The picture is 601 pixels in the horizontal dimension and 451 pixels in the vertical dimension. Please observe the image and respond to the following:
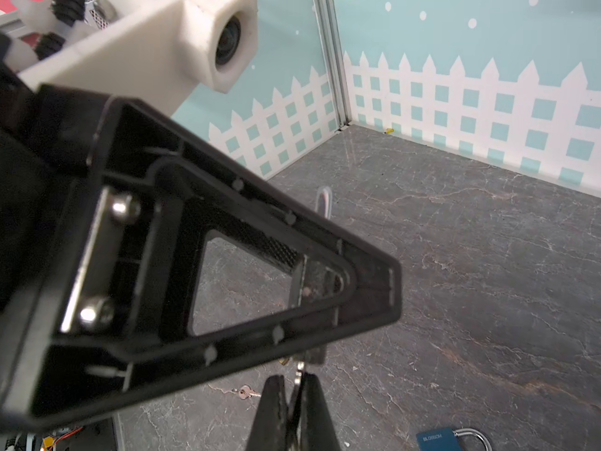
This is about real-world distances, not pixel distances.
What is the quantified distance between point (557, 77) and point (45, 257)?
631 mm

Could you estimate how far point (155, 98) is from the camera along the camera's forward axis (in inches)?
4.49

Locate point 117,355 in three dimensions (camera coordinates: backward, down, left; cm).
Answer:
(-6.0, 2.4, 3.6)

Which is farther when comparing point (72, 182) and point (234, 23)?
point (234, 23)

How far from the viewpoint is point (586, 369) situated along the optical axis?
0.325 m

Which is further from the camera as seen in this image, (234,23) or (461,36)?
(461,36)

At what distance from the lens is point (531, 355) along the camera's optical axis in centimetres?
34.7

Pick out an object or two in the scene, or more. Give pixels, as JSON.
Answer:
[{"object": "spare key", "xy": [246, 392]}, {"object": "small metal key", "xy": [299, 369]}]

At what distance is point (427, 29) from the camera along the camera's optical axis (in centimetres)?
58.9

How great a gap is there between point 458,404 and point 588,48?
46.7cm

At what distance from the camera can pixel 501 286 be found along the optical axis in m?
0.410

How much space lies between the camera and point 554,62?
0.463 meters

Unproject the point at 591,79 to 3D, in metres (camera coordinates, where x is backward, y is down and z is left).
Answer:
(-0.439, -0.190, -0.405)

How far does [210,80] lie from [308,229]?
2.94 inches

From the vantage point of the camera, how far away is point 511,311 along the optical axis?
1.265 feet

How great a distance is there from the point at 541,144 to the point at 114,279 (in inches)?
25.99

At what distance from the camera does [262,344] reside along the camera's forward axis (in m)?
0.071

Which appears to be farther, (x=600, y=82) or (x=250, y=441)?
(x=600, y=82)
